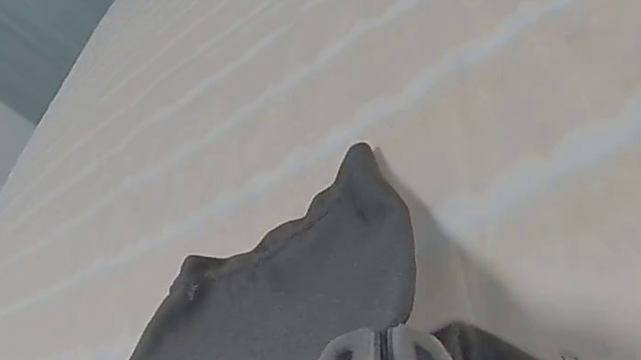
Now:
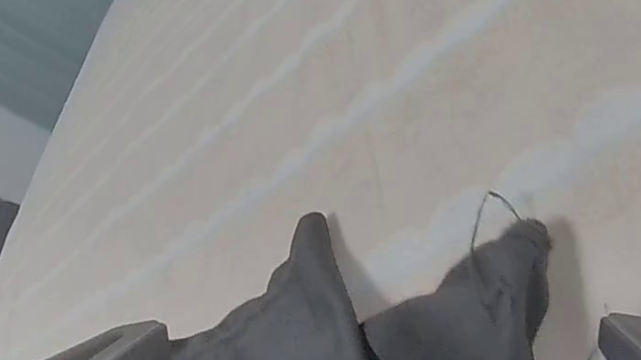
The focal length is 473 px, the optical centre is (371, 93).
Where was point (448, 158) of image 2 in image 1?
[573, 318]
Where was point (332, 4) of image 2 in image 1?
[399, 77]
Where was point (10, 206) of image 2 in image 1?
out of view
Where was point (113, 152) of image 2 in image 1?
[106, 182]
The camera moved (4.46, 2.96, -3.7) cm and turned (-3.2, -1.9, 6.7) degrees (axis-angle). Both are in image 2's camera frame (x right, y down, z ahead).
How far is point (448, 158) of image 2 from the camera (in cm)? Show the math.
Same point in image 1: (573, 318)
Lens distortion: too large to triangulate
Estimated depth ≈ 16.6 cm
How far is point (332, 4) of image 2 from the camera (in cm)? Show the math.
Same point in image 1: (399, 77)
Lens distortion: small
Without the rotation = (399, 77) rotated by (3.2, 1.9, -6.7) degrees = (411, 46)
Shift in x = 411 − 332 = 79 px
Pixels from centre = 411 − 371 = 40 px
Depth = (focal length × move right − pixels from centre × move ahead) / shift = (473 × 4.46 − 40 × (-3.7)) / 79 = (2109.58 − (-148)) / 79 = 2257.58 / 79 = 28.6 cm
